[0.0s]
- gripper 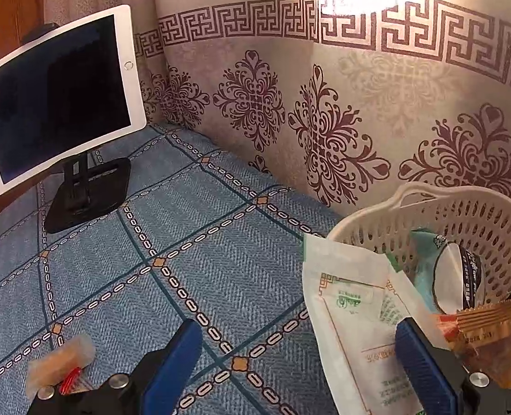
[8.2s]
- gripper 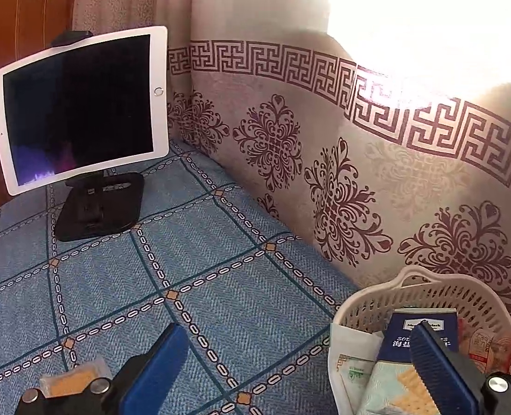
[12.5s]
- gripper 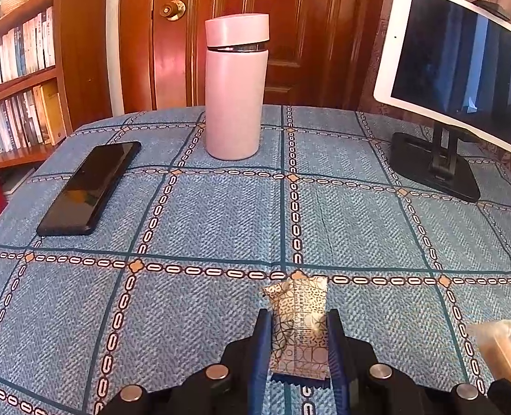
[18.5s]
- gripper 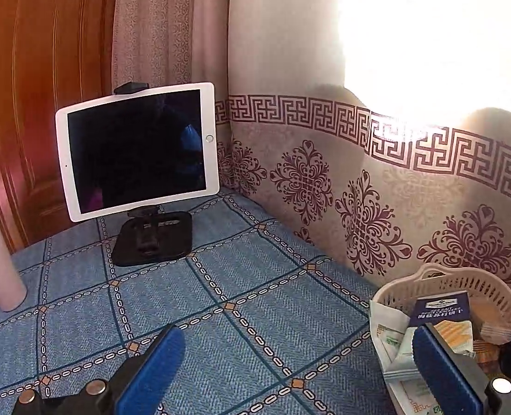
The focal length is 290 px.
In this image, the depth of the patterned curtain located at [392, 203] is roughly 28 centimetres.
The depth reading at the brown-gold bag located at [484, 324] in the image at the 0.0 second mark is 9 centimetres.
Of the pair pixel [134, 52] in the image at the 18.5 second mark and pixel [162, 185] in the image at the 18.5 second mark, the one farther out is pixel [134, 52] in the image at the 18.5 second mark.
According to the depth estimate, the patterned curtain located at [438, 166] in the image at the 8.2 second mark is 19 centimetres from the camera.
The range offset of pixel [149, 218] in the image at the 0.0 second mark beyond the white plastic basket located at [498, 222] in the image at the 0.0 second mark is 15 centimetres.
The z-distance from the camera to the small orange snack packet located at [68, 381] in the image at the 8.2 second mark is 17 centimetres.
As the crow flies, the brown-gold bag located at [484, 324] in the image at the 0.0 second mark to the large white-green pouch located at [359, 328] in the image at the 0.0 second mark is 6 centimetres.
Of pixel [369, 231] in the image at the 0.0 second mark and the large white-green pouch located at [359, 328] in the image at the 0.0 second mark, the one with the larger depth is pixel [369, 231] in the image at the 0.0 second mark.
